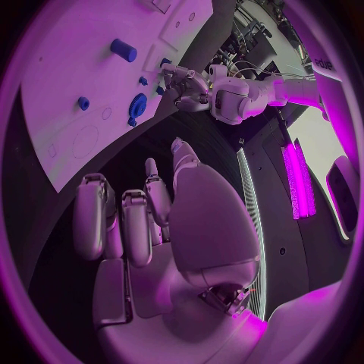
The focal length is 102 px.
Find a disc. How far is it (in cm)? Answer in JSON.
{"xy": [139, 105], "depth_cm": 22.4}
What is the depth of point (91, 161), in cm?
20.1
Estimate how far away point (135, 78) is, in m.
0.163
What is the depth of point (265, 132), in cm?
181.5
